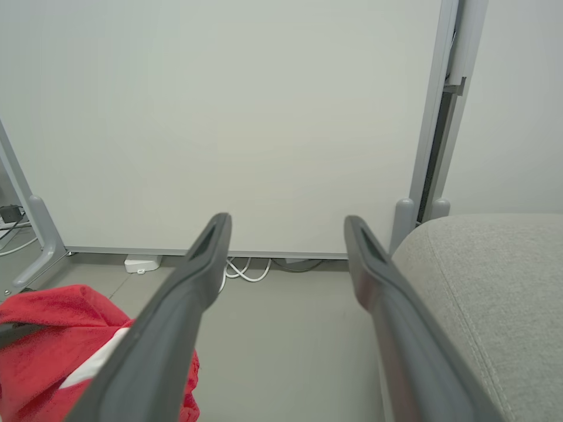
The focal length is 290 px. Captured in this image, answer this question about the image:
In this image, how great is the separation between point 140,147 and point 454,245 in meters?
0.660

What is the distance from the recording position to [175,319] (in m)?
0.069

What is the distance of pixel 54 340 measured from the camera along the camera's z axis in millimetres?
215

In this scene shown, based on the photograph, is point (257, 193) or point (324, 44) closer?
point (324, 44)

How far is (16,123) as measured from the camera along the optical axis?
67.4 centimetres

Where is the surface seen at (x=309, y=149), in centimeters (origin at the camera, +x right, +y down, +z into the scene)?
(6.1, -13.5, 62.9)

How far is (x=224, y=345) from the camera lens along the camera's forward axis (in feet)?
2.052

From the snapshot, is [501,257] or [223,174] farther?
[223,174]

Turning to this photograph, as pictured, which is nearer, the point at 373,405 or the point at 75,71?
the point at 373,405

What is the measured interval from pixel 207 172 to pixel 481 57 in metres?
0.608

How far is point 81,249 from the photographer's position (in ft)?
2.791

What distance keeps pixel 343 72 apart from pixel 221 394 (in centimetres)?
65.5

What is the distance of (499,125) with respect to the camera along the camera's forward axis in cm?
55.7

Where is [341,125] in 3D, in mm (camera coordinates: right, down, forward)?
(125, -180, 596)

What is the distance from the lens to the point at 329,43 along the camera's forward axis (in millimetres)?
526

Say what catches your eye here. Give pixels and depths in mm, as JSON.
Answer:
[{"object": "pale partition", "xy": [210, 118], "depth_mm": 619}]

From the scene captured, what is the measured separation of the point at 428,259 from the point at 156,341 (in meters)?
0.351

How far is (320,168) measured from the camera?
2.125 ft
